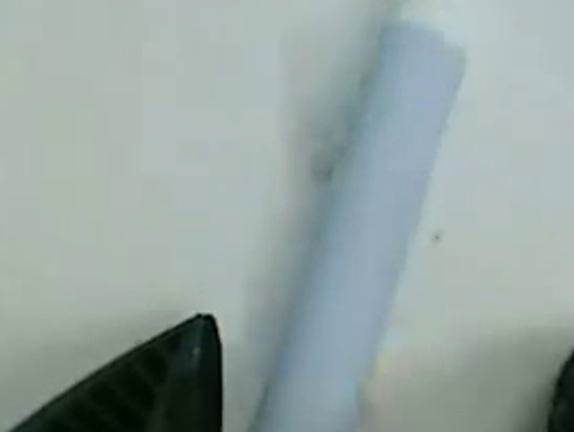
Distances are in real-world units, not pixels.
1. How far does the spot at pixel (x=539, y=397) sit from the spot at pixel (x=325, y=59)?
Just about 0.061 meters.
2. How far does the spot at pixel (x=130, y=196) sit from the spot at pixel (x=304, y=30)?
Just about 0.038 meters.
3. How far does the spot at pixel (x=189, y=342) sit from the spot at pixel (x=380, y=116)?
Just about 0.045 meters.
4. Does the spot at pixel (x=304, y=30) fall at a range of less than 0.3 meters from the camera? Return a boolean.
True
